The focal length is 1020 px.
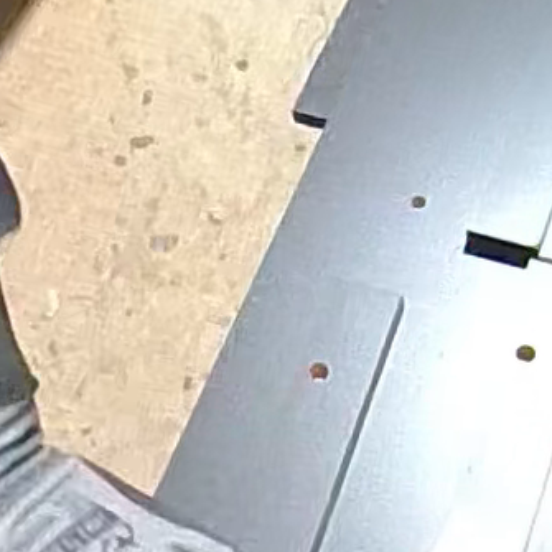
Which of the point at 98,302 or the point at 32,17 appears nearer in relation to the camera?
the point at 98,302

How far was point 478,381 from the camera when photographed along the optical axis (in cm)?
60.0

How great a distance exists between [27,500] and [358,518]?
22.5 centimetres

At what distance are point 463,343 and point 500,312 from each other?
30mm

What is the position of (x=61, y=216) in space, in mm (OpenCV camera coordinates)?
(-294, -82, 1463)

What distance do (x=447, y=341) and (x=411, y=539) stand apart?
12.4cm

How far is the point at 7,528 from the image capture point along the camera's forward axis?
0.41m

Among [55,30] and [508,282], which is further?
[55,30]

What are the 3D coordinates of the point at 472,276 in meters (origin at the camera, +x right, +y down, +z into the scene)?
(0.125, 0.000, 0.637)

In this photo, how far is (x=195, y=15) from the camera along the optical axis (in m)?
1.63

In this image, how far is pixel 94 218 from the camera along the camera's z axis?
4.795 ft

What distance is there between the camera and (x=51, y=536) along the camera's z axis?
1.339 ft

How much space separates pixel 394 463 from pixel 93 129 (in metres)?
1.07

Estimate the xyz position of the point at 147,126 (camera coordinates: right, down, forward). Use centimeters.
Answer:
(-18.7, -22.1, 154.2)

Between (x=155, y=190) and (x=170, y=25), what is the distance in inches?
12.22

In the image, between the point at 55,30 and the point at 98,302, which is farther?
the point at 55,30

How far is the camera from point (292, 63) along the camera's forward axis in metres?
1.55

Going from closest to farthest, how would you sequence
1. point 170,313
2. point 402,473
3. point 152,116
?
1. point 402,473
2. point 170,313
3. point 152,116

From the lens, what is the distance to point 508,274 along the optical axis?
631 mm

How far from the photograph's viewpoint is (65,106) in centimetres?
158.0

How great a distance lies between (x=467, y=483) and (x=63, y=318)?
91.4 cm

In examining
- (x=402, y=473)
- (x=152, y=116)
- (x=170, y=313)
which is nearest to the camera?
(x=402, y=473)

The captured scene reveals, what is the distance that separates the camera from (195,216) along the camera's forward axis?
1444 millimetres
